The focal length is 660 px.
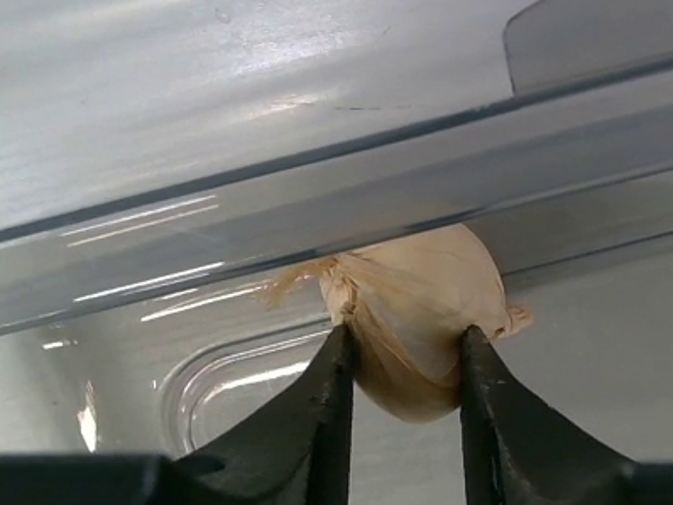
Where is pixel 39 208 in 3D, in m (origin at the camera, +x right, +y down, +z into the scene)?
(-0.081, -0.012, 0.191)

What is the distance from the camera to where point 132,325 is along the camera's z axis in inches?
7.90

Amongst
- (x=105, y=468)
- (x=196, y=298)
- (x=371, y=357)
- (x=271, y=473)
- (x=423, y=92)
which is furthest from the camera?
(x=196, y=298)

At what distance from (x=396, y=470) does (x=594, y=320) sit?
79mm

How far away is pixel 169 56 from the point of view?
0.176m

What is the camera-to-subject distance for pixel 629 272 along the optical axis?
18.4cm

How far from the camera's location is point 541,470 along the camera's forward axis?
7.1 centimetres

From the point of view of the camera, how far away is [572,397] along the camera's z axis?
0.198 metres

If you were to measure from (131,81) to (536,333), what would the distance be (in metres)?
0.132

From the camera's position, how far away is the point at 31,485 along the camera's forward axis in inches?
1.42

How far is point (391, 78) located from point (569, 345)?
0.094 m

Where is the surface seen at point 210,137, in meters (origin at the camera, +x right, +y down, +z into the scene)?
(-0.033, -0.030, 0.181)

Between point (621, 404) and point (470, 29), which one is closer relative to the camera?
point (470, 29)

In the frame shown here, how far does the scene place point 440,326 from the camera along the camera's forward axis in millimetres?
147

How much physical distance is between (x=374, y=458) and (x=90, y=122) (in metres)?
0.129

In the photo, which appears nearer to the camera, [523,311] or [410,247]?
[410,247]

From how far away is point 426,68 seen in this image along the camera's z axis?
6.72 inches

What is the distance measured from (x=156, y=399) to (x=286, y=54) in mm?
110

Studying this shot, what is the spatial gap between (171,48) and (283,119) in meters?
0.033

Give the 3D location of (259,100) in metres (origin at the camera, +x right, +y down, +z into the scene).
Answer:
(-0.020, -0.040, 0.177)

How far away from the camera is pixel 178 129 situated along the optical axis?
181mm

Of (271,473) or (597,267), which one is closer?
(271,473)

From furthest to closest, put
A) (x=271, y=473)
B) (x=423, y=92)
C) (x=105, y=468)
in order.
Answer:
(x=423, y=92), (x=271, y=473), (x=105, y=468)
